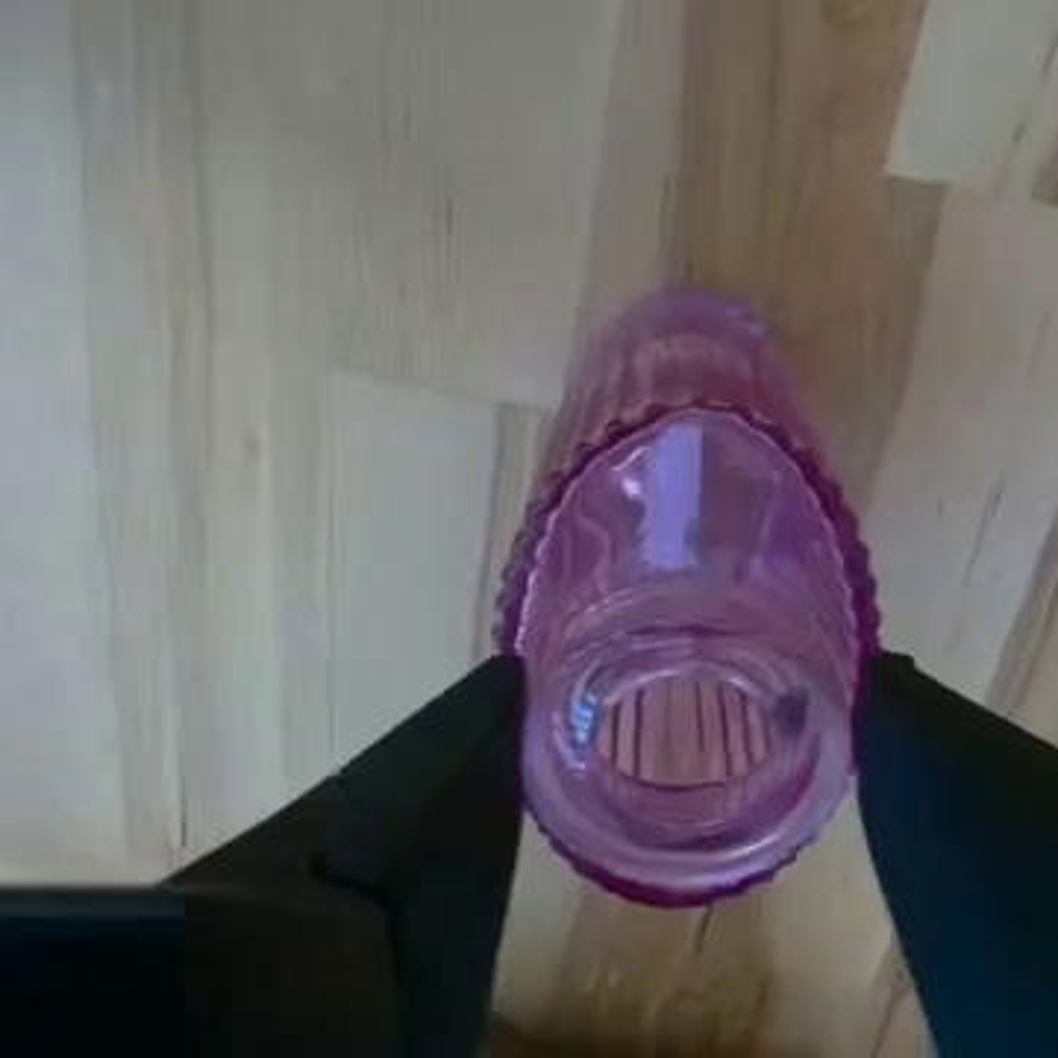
Query: the pink vase near (x=689, y=589) how wide
(Unit: inches) No need to be exact.
Result: 2
Query: Guess how far the pink vase near (x=689, y=589) is from the lens. (Unit: inches) No need to be exact.
Result: 4
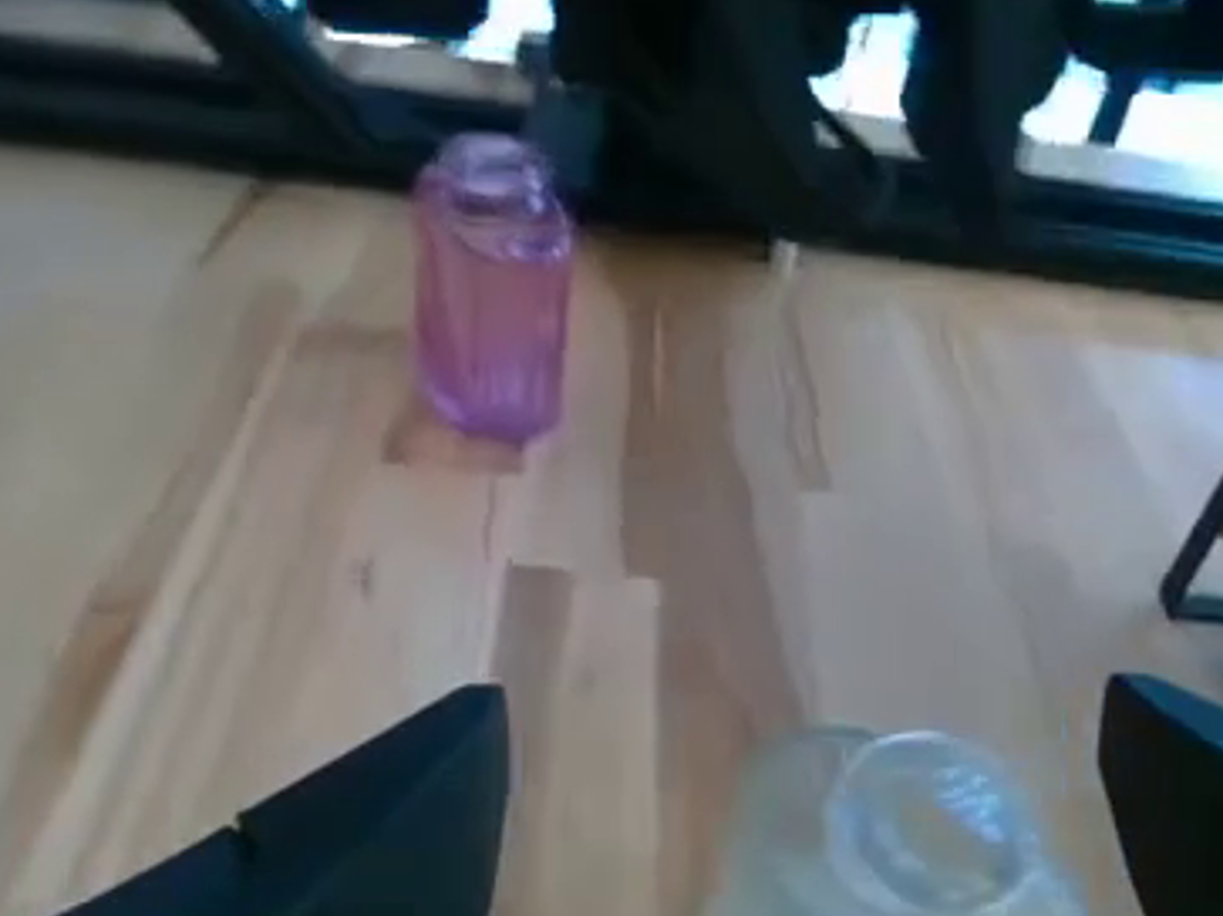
Query: Guess how far the pink vase near (x=493, y=223) is from the lens. (Unit: inches) No need to be exact.
Result: 13
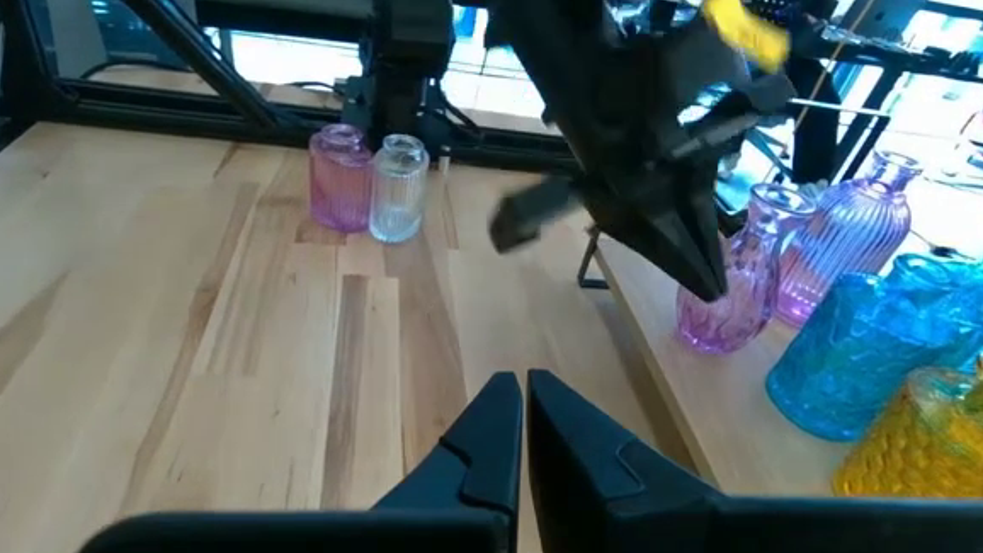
Query: Guess how far the pink vase near (x=340, y=160) is from the lens. (Unit: inches) No need to be exact.
Result: 18
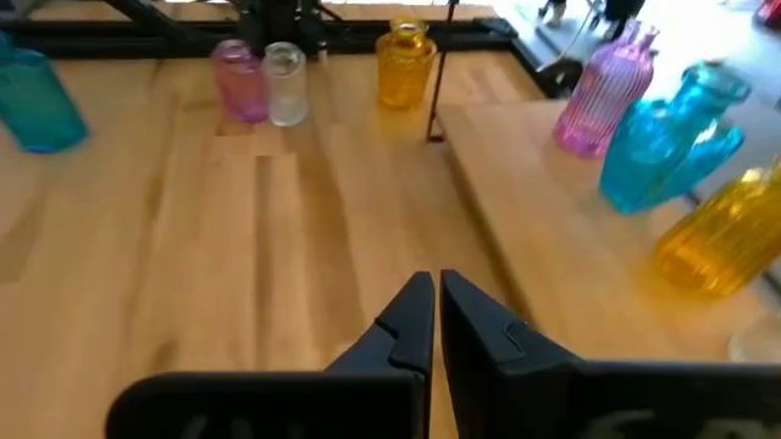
Query: Guess how far the yellow vase near (x=405, y=48) is from the lens. (Unit: inches) No need to be exact.
Result: 19
